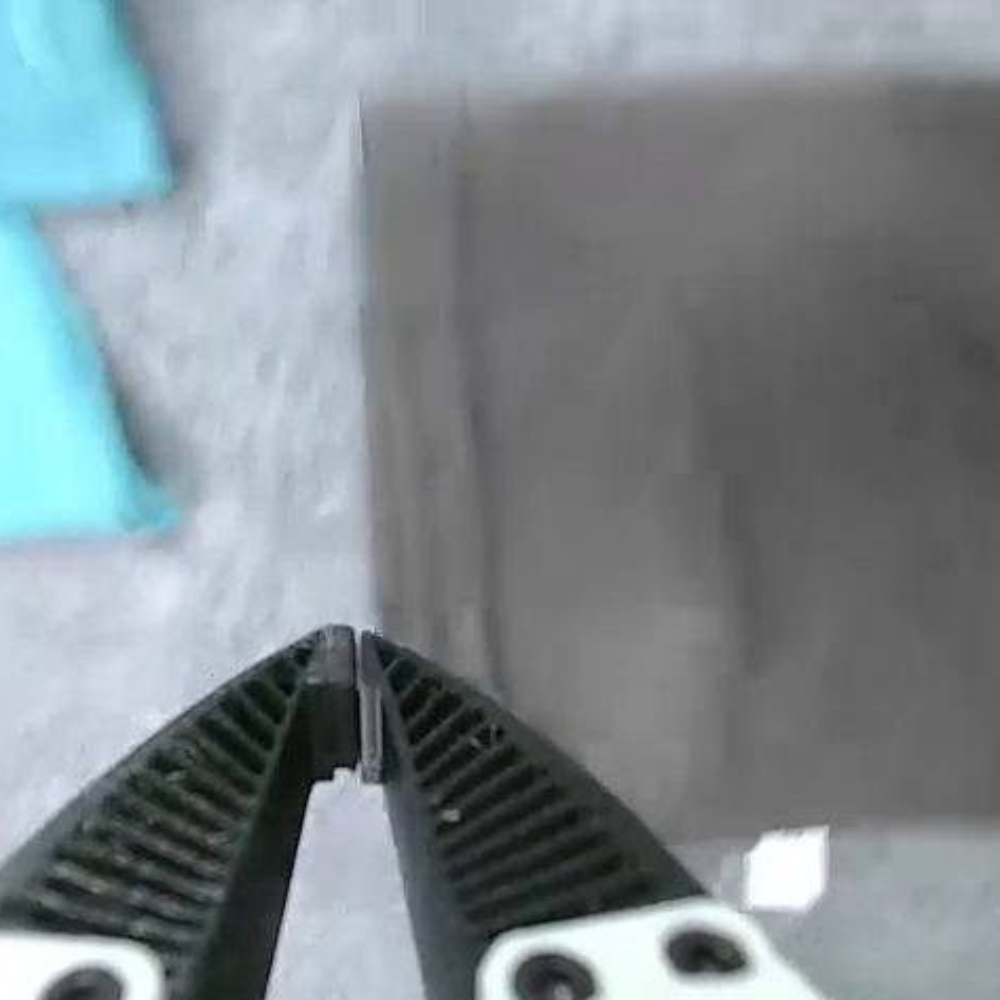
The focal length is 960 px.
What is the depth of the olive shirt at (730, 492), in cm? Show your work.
Actual size ≈ 16.2 cm
Edge pixels: (726, 83), (735, 840)
Size in the image = sqrt((735 - 726)^2 + (840 - 83)^2) = 757 px
Distance from the camera = focal length * actual size / size in the image = 960 * 16.2 / 757 = 20.5 cm
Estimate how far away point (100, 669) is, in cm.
21.4
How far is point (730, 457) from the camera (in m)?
0.205
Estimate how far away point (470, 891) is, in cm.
8.4
